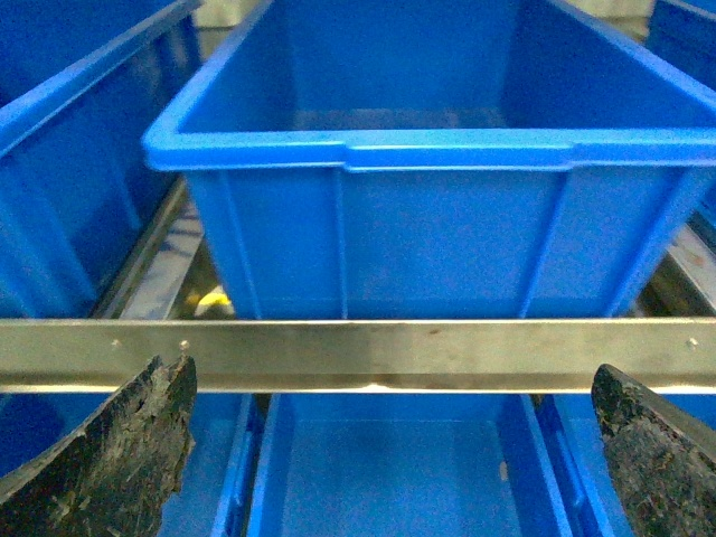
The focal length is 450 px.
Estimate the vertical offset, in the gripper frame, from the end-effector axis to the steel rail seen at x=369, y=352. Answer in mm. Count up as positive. -139
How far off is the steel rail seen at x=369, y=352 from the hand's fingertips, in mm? 221
